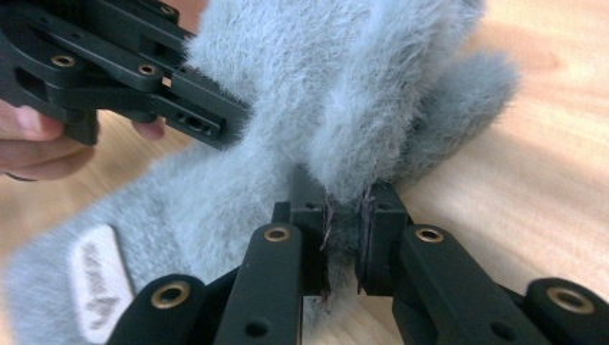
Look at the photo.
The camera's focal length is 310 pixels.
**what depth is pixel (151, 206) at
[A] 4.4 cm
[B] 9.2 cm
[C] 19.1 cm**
C

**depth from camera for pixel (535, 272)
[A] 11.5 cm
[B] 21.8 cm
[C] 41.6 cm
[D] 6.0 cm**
A

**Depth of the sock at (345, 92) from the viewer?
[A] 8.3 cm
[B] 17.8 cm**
A

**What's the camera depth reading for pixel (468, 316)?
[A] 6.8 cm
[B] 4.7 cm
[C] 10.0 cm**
B

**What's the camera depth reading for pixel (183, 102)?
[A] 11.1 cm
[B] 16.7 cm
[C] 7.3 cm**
A

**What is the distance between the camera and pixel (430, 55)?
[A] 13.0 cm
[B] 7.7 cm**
B

